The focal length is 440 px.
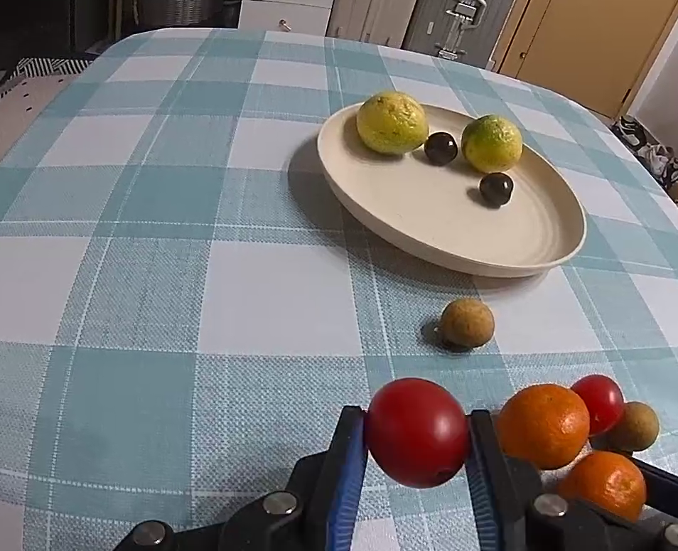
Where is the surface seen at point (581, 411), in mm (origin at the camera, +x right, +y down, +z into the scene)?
(98, 55, 153)

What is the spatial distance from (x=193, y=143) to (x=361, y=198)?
0.130 metres

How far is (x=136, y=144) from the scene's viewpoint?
283mm

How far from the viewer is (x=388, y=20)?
1.415 meters

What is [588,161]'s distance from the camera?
419mm

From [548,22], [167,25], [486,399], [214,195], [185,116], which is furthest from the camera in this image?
[548,22]

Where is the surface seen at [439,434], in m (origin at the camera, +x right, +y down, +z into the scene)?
(0.025, 0.041, 0.104)

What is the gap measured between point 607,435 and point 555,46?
2289 millimetres

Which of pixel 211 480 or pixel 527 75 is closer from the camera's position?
pixel 211 480

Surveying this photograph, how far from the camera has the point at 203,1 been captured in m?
1.362

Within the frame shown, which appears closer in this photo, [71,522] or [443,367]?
[71,522]

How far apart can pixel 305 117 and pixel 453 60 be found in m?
1.436

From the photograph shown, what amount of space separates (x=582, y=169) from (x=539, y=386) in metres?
0.328

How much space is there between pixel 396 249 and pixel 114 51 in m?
0.418

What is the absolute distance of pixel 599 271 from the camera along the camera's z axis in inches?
10.94

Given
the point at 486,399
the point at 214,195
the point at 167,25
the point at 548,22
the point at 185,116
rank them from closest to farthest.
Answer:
the point at 486,399, the point at 214,195, the point at 185,116, the point at 167,25, the point at 548,22

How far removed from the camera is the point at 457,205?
0.949 ft

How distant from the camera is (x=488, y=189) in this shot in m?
0.291

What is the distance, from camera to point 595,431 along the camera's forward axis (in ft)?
0.551

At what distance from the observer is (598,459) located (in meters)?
0.143

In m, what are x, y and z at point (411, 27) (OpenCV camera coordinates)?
(0.230, -0.939, 1.443)

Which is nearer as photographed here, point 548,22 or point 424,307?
point 424,307

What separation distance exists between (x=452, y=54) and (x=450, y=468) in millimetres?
1709
